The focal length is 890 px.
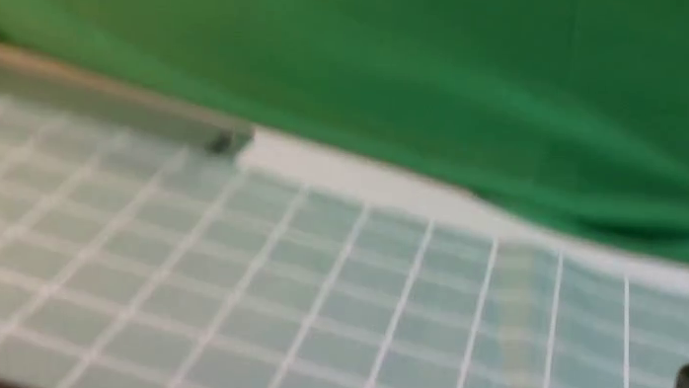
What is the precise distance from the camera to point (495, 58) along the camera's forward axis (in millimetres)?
658

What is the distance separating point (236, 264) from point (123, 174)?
0.416 ft

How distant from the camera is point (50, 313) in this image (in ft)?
1.679

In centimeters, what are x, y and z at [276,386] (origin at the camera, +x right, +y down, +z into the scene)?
(-3.6, 10.4, 48.5)

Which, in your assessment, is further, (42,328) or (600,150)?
(600,150)

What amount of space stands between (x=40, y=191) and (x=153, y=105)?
0.496 ft

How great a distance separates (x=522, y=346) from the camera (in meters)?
0.540

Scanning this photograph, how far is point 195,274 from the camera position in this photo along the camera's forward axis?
0.559 m

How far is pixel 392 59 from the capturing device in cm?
68.3

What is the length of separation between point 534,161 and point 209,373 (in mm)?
313

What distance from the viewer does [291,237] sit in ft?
1.994

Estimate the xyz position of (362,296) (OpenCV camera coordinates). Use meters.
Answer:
(0.012, 0.064, 0.561)

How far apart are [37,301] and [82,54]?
0.305 metres

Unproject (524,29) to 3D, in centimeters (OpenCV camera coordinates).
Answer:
(13.0, -11.9, 64.0)

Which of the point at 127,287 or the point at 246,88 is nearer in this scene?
the point at 127,287

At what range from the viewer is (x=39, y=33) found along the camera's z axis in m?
0.767

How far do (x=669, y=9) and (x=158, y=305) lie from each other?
38.8 centimetres

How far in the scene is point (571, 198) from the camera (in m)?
0.673

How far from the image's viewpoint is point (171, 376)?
1.580 ft

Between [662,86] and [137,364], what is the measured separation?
40.0cm
